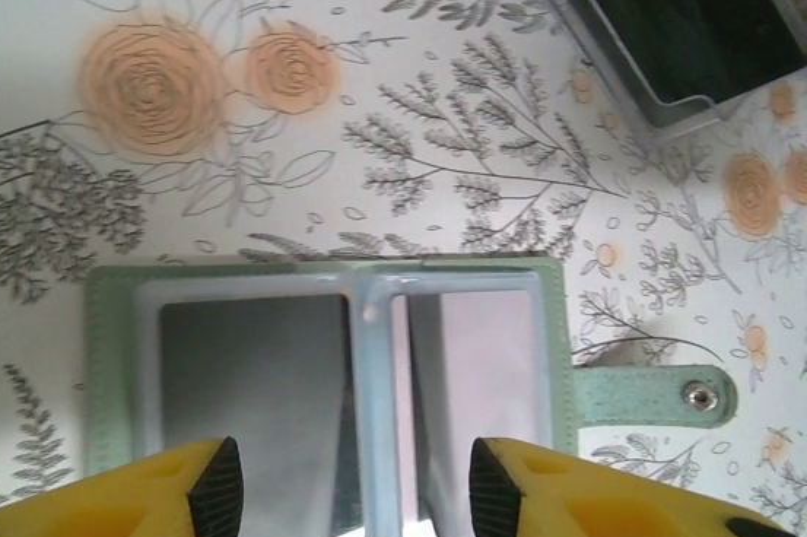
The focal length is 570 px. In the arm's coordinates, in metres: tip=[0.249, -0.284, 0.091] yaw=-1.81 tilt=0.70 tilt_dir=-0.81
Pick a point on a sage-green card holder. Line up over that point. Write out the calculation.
Sage-green card holder: pixel (355, 378)
Where the gripper would land: (253, 410)
Gap right in the picture ≈ 0.031 m
Gap up in the picture ≈ 0.007 m
Picture right, in the arm's axes = (cos(yaw), sin(yaw)) = (cos(-1.81), sin(-1.81)) = (-0.237, -0.972)
Picture up, in the arm's axes = (-sin(yaw), cos(yaw)) = (0.972, -0.237)
Move = gap right × picture right + gap up × picture up = 0.031 × (-0.237, -0.972) + 0.007 × (0.972, -0.237) = (-0.001, -0.032) m
New position = tip + move = (0.249, -0.284) + (-0.001, -0.032) = (0.248, -0.316) m
Distance to move = √((-0.001)² + (-0.032)²) = 0.032 m
Lined up before the move (within 0.02 m)? 0.032 ≥ 0.02, so no
